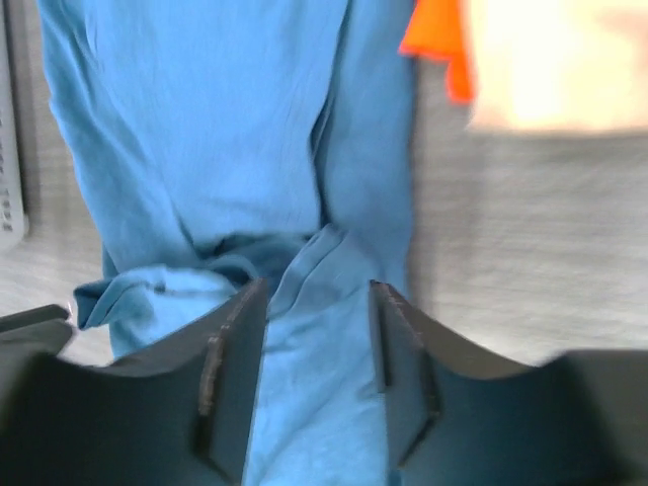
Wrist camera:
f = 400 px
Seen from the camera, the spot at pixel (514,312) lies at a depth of 172 millimetres.
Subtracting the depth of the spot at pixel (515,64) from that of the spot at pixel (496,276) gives 45 millimetres.
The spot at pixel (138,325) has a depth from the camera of 274 millimetres.
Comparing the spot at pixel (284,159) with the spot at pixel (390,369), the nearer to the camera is the spot at pixel (390,369).
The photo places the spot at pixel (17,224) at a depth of 364 millimetres.
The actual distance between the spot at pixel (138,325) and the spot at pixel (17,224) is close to 195 millimetres.
